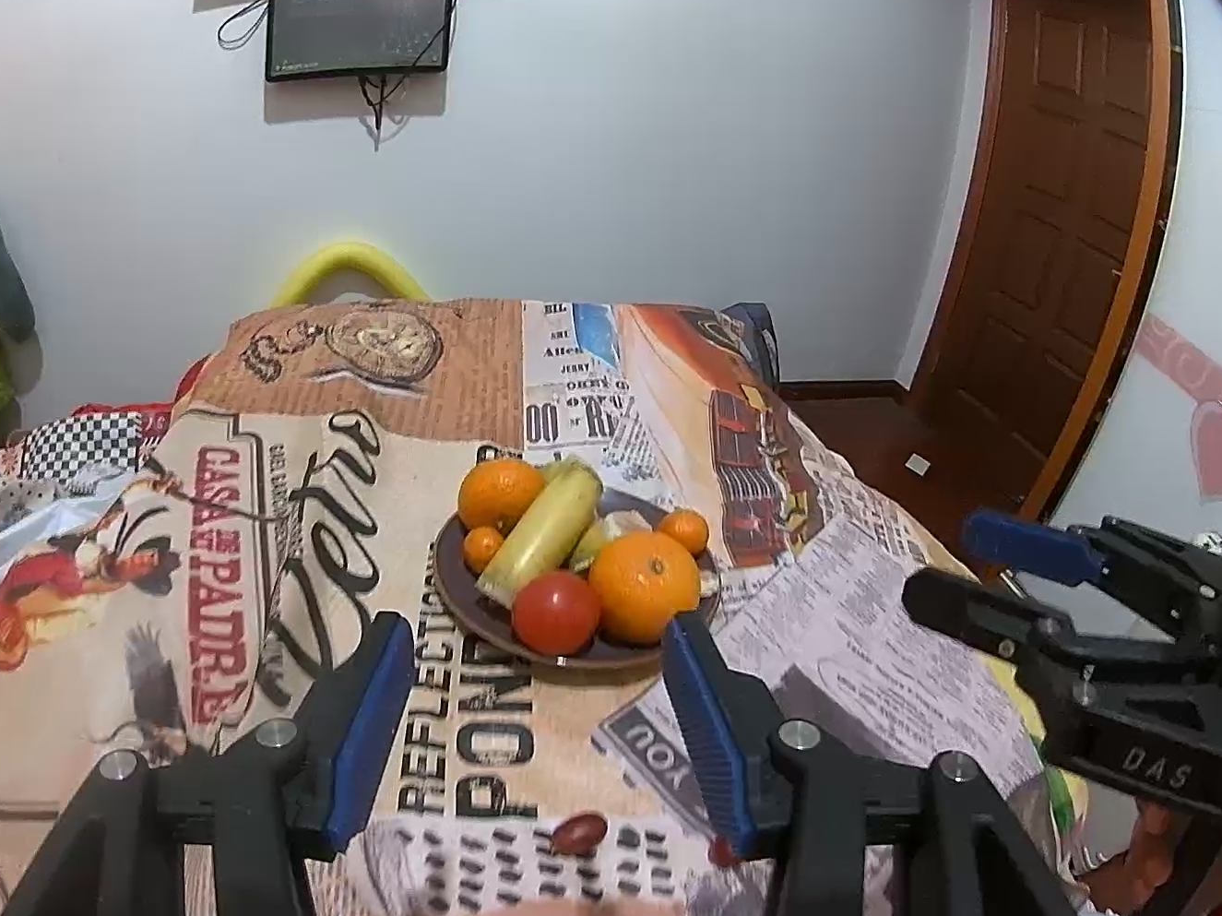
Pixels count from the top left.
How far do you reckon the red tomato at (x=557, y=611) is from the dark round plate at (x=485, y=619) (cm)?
5.5
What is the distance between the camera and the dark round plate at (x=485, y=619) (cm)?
33.0
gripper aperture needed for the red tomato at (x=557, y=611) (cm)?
4.8
